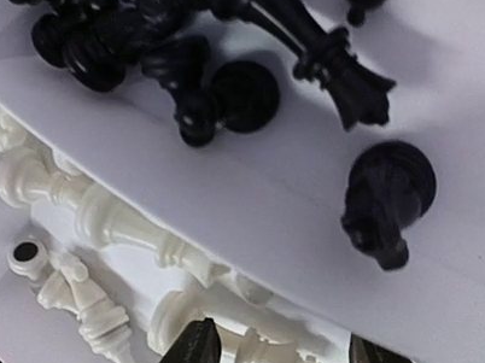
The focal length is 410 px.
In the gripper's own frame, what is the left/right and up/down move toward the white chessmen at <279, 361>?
Just 0.1 cm to the left and 0.7 cm down.
